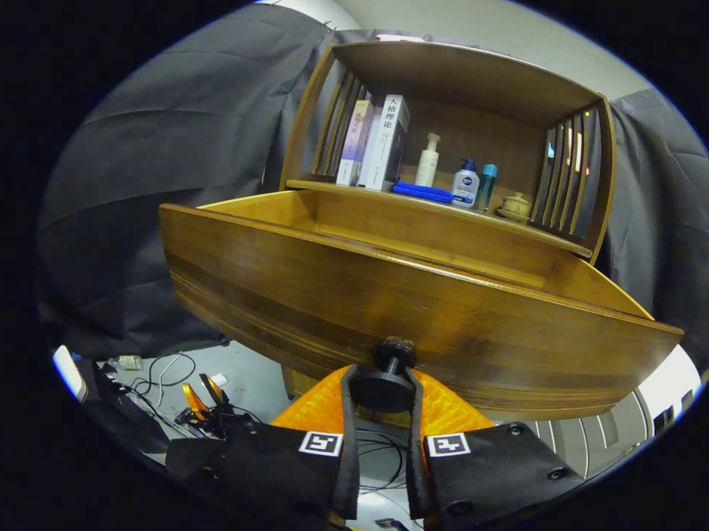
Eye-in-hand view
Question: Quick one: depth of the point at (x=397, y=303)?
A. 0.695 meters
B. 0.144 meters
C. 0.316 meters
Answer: B

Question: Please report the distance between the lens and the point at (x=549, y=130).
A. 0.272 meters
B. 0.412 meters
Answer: B

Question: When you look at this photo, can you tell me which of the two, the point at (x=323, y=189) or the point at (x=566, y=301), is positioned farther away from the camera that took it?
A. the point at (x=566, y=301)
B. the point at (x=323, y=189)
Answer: B

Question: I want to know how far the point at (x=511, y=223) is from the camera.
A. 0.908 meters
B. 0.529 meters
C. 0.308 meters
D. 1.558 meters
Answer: C

